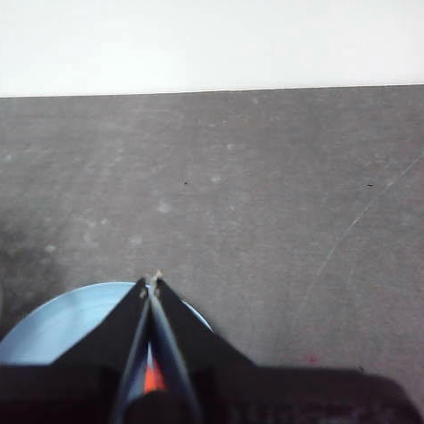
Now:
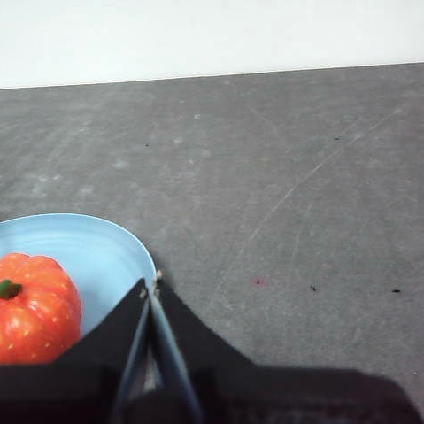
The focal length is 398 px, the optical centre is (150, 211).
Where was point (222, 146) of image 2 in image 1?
[260, 189]
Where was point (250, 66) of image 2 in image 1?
[276, 81]
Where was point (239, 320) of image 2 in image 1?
hidden
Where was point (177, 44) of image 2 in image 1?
[204, 59]
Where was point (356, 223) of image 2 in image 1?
[395, 294]
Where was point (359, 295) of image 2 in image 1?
[402, 376]
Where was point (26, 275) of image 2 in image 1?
hidden
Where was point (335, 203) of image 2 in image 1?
[375, 268]
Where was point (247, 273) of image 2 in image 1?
[302, 349]
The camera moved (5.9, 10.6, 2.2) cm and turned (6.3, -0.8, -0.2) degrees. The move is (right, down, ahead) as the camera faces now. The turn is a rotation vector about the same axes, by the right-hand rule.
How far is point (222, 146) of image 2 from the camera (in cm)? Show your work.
Match in image 1: (260, 189)
Lens distortion: small
Corrected for the turn = (260, 189) rotated by (-6.3, 0.8, 0.2) degrees = (266, 233)
Shift in y = 233 - 146 = 87 px
Pixels from centre = 233 - 211 = 22 px
Depth = (focal length * move down - pixels from centre * move ahead) / shift = (398 * 10.6 - 22 * 2.2) / 87 = (4218.8 - 48.4) / 87 = 4170.4 / 87 = 47.9 cm
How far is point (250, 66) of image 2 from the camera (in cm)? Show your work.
Match in image 1: (276, 81)
Lens distortion: small
Corrected for the turn = (276, 81) rotated by (-6.3, 0.8, 0.2) degrees = (279, 128)
Shift in y = 128 - 66 = 62 px
Pixels from centre = 128 - 211 = -83 px
Depth = (focal length * move down - pixels from centre * move ahead) / shift = (398 * 10.6 - (-83) * 2.2) / 62 = (4218.8 - (-182.6)) / 62 = 4401.4 / 62 = 71.0 cm
